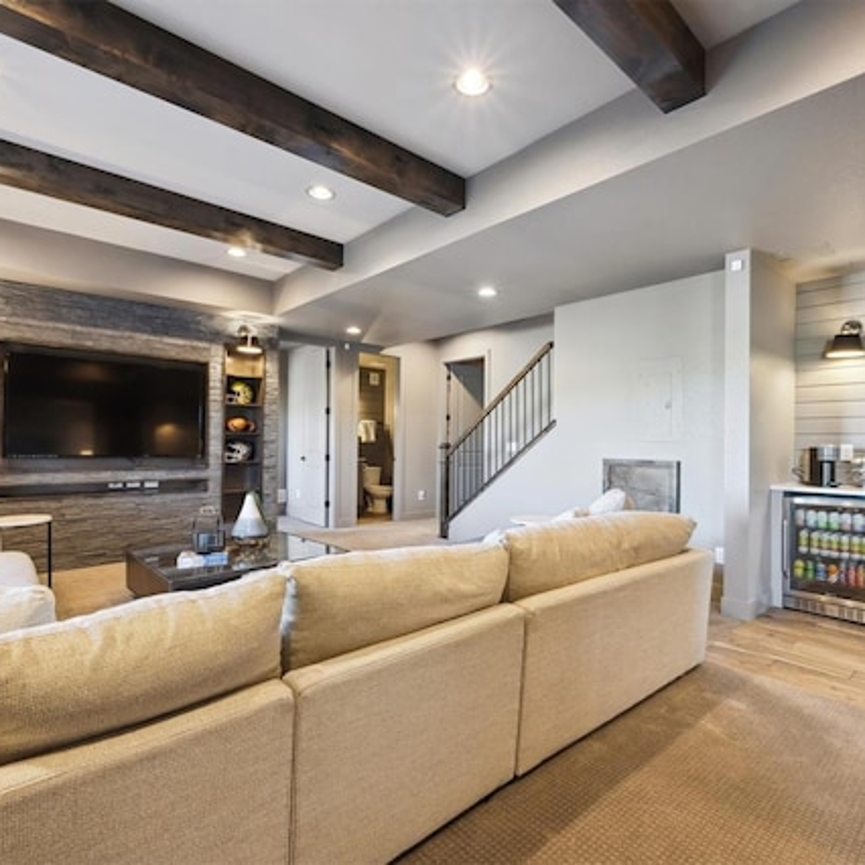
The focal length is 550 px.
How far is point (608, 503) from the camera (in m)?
3.039
